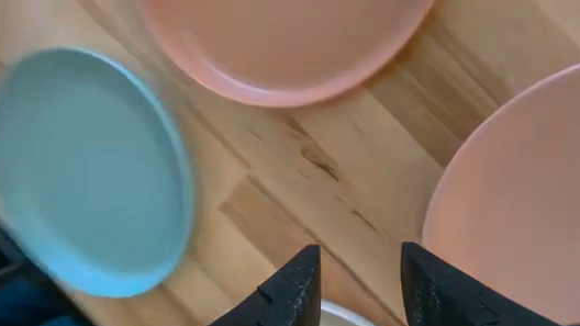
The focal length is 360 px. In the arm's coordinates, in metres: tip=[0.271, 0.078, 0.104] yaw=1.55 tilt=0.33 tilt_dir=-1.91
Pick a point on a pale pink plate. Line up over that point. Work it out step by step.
Pale pink plate: at (278, 53)
Spot straight below the gripper: (405, 182)
Gap right in the image ≈ -0.079 m
Gap up in the image ≈ 0.076 m
Image right, in the arm's axes = (cos(yaw), sin(yaw)) = (cos(1.55), sin(1.55)) = (0.021, 1.000)
Image up, in the arm's axes = (-sin(yaw), cos(yaw)) = (-1.000, 0.021)
Move = gap right × image right + gap up × image up = -0.079 × (0.021, 1.000) + 0.076 × (-1.000, 0.021) = (-0.078, -0.077) m
Goal = tip + move = (0.271, 0.078) + (-0.078, -0.077) = (0.193, 0.001) m
Length of the move = √((-0.078)² + (-0.077)²) = 0.110 m
Lined up before the move (within 0.02 m)? 0.110 ≥ 0.02, so no
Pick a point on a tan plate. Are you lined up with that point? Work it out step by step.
Tan plate: at (548, 221)
Spot straight below the gripper: (405, 182)
Gap right in the image ≈ 0.080 m
Gap up in the image ≈ -0.017 m
Image right, in the arm's axes = (cos(yaw), sin(yaw)) = (cos(1.55), sin(1.55)) = (0.021, 1.000)
Image up, in the arm's axes = (-sin(yaw), cos(yaw)) = (-1.000, 0.021)
Move = gap right × image right + gap up × image up = 0.080 × (0.021, 1.000) + (-0.017) × (-1.000, 0.021) = (0.019, 0.080) m
Goal = tip + move = (0.271, 0.078) + (0.019, 0.080) = (0.290, 0.158) m
Length of the move = √(0.019² + 0.080²) = 0.082 m
Lined up (within 0.02 m)? 0.082 ≥ 0.02, so no
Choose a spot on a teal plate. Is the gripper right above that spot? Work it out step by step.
Teal plate: at (90, 169)
Spot straight below the gripper: (405, 182)
Gap right in the image ≈ -0.241 m
Gap up in the image ≈ -0.002 m
Image right, in the arm's axes = (cos(yaw), sin(yaw)) = (cos(1.55), sin(1.55)) = (0.021, 1.000)
Image up, in the arm's axes = (-sin(yaw), cos(yaw)) = (-1.000, 0.021)
Move = gap right × image right + gap up × image up = -0.241 × (0.021, 1.000) + (-0.002) × (-1.000, 0.021) = (-0.003, -0.241) m
Goal = tip + move = (0.271, 0.078) + (-0.003, -0.241) = (0.268, -0.163) m
Length of the move = √((-0.003)² + (-0.241)²) = 0.241 m
Lined up (within 0.02 m)? 0.241 ≥ 0.02, so no
